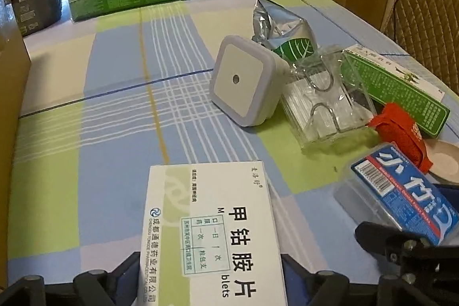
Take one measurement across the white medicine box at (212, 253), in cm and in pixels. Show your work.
True span: about 6.8 cm
Edge pixels: (141, 252), (280, 255)
Span in pixels = sqrt((280 - 141)^2 + (255 - 252)^2) = 139 px
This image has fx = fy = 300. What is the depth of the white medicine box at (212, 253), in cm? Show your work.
Depth = focal length * true span / span in pixels = 300 * 6.8 / 139 = 14.7 cm
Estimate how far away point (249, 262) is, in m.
0.138
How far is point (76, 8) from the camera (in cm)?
39.8
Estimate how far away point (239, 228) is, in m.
0.149
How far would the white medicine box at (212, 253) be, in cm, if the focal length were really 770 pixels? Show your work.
Depth = focal length * true span / span in pixels = 770 * 6.8 / 139 = 37.7 cm
